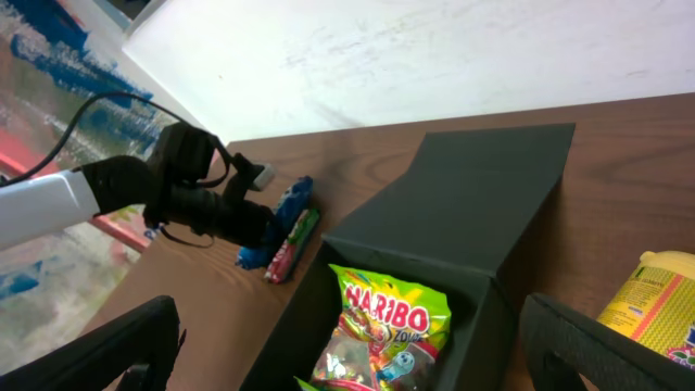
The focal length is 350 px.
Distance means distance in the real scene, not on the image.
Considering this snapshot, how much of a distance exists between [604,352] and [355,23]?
553mm

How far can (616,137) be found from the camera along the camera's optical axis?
368mm

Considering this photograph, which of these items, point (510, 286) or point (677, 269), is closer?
point (677, 269)

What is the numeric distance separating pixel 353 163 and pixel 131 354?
55.2 cm

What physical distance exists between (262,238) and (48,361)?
46.5 cm

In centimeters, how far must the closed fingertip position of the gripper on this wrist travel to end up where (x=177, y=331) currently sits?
4.6

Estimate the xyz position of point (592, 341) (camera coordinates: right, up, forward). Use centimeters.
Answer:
(4.8, -2.9, 6.7)

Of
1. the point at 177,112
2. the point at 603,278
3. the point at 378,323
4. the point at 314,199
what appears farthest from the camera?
the point at 177,112

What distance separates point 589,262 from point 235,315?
46.5cm

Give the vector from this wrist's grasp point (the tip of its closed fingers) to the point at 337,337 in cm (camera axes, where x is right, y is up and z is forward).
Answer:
(-0.7, -11.7, 27.8)

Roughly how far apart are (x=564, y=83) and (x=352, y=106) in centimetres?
36.5

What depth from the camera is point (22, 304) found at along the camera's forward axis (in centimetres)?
95.4

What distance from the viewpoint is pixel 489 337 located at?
0.265 m

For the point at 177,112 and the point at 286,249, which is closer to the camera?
the point at 286,249

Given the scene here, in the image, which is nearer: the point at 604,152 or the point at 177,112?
the point at 604,152

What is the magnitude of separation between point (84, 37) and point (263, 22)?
0.709m

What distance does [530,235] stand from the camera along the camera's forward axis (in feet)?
1.164

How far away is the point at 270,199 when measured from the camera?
0.702 meters

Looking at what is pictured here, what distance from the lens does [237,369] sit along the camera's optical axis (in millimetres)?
466

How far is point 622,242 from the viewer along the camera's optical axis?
0.993 feet

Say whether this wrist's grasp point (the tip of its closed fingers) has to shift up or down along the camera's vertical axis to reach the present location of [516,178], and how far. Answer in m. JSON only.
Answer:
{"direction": "up", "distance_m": 0.052}

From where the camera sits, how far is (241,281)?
23.04 inches

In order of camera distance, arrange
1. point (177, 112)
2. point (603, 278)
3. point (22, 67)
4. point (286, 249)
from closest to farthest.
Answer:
point (603, 278) → point (286, 249) → point (22, 67) → point (177, 112)

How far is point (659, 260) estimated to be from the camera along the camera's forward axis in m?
0.238

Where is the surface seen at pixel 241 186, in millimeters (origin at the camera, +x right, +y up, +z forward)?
(-145, 11, 498)

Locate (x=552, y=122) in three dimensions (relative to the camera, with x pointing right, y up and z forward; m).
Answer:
(0.255, 0.088, 0.428)

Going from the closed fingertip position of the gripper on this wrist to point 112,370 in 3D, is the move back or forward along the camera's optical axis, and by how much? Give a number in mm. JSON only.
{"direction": "back", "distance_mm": 23}
